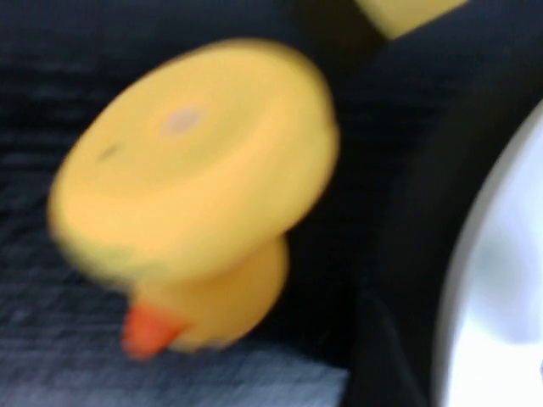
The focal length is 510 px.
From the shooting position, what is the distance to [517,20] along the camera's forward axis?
13.0 cm

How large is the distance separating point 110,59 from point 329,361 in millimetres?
88

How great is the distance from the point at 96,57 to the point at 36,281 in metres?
0.05

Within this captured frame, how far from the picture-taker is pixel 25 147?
111mm

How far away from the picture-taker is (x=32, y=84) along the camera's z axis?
0.11 metres

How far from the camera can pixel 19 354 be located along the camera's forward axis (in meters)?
0.12

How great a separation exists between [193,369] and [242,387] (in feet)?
0.04

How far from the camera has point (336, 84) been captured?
0.401ft

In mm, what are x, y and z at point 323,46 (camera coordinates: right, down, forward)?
(13, -39, 121)

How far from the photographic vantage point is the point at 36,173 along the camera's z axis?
0.368 ft

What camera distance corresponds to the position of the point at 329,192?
0.12 metres

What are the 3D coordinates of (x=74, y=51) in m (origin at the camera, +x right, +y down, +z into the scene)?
(-0.042, -0.034, 0.112)

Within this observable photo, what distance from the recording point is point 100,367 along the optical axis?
119 millimetres

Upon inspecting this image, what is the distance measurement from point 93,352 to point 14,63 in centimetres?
6.6

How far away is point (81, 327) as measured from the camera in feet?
0.38

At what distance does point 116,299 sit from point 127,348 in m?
0.01

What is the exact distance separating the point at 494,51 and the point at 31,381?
13.5 cm

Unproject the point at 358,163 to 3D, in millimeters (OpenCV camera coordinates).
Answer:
(22, -12, 125)
